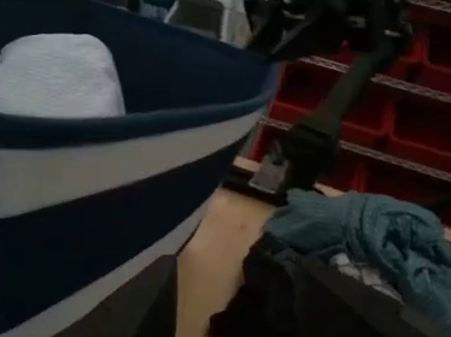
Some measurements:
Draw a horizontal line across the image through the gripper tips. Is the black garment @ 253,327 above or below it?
below
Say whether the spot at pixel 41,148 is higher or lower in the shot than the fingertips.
higher
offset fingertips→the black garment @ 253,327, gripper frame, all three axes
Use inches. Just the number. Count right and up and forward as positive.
+1.5, -7.1, +8.5
